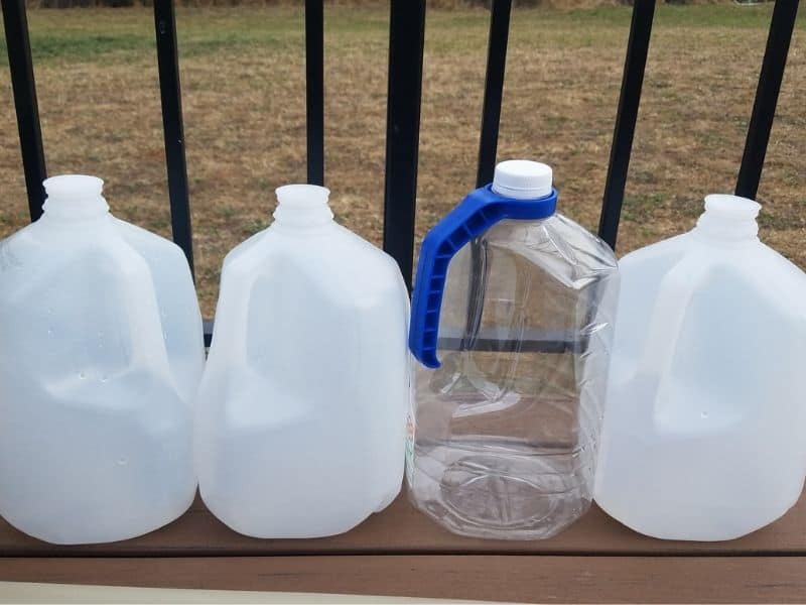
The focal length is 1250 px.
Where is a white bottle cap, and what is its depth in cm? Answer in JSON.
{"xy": [522, 179], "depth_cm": 86.4}
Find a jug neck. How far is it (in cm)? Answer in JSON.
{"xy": [74, 199], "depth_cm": 87.9}
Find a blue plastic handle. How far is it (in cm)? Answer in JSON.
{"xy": [445, 249], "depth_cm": 87.9}
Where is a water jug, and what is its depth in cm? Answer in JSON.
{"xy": [510, 360], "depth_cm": 105.3}
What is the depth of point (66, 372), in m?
0.89
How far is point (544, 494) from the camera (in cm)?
99.1
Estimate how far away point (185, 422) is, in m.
0.94
